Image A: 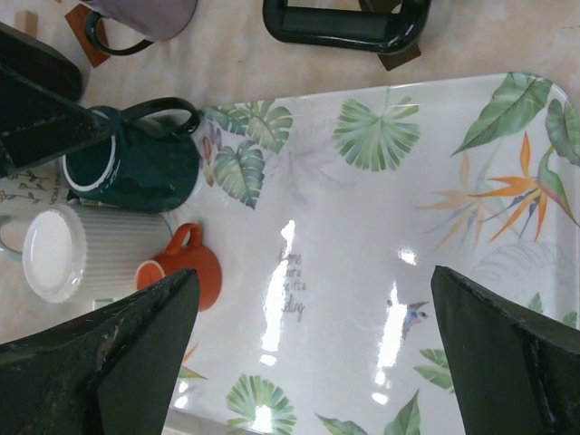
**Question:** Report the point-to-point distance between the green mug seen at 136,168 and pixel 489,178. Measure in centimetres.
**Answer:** 28.3 centimetres

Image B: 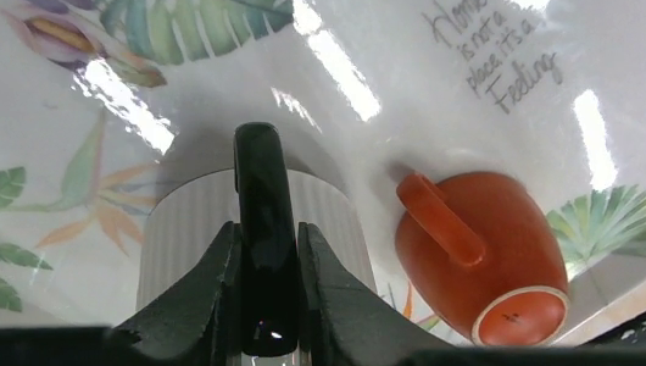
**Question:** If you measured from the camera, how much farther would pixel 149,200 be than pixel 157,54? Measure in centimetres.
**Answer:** 3.2 centimetres

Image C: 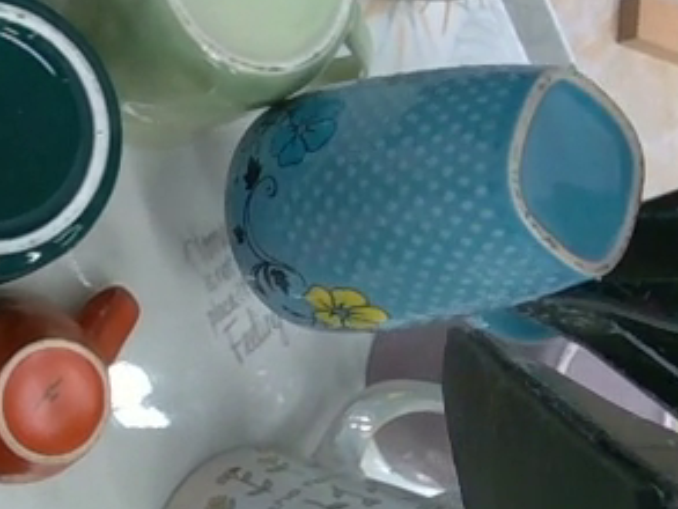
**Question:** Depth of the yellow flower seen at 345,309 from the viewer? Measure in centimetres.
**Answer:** 30.5 centimetres

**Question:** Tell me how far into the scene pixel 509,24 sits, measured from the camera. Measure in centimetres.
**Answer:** 49.6 centimetres

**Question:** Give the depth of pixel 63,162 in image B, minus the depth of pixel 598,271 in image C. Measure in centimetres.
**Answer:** -7.2 centimetres

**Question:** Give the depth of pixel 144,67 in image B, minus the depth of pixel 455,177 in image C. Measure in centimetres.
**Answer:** -7.8 centimetres

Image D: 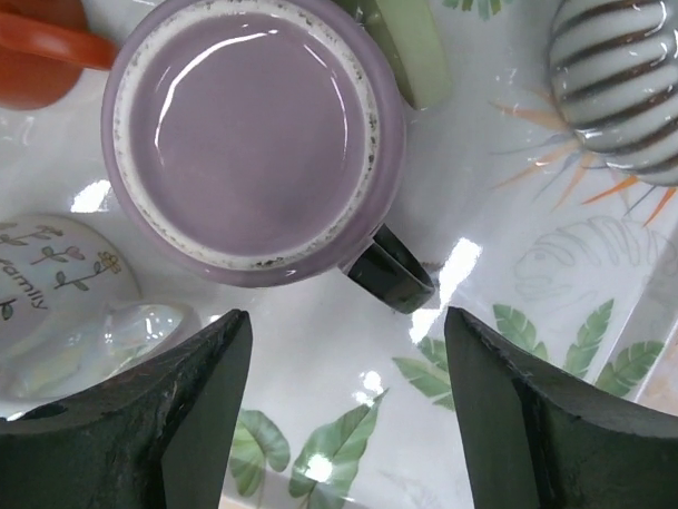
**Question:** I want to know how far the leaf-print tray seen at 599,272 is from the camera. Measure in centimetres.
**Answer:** 21.0 centimetres

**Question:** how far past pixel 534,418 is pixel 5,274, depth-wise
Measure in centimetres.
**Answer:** 9.0 centimetres

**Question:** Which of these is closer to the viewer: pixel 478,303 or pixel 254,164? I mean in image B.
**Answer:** Pixel 254,164

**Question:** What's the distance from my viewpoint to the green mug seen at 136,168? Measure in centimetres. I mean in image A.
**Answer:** 34.3 centimetres

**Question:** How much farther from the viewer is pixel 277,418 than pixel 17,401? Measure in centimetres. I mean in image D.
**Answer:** 9.4 centimetres

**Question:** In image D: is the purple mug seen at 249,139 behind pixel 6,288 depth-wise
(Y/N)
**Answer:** N

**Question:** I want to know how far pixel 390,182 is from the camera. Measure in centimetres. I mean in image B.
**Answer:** 22.9 centimetres

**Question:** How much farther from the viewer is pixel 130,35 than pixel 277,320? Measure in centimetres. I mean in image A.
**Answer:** 12.3 centimetres

